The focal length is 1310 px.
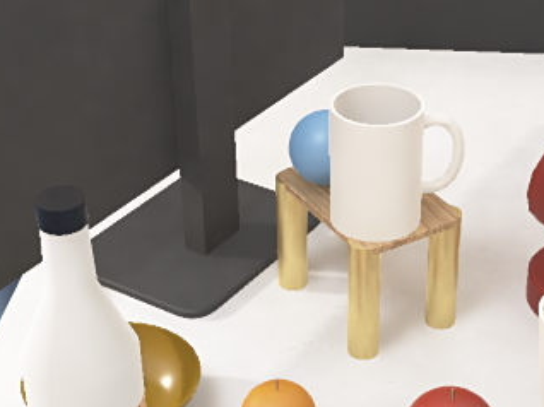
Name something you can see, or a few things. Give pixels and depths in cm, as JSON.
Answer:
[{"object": "monitor", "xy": [142, 35], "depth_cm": 112.4}]

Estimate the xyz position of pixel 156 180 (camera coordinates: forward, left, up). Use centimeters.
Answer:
(120.1, 10.5, 2.1)

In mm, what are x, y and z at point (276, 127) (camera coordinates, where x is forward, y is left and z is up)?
(1497, -5, 87)

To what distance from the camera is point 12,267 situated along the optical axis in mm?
1070

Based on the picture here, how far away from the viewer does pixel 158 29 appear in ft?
3.74

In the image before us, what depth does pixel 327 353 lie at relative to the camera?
1.14 metres

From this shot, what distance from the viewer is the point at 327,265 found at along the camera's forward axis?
49.39 inches

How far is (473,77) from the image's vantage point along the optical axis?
5.231ft

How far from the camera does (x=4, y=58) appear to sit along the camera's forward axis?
99.5 centimetres

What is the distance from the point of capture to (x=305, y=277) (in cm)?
122.1

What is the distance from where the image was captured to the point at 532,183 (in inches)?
45.12
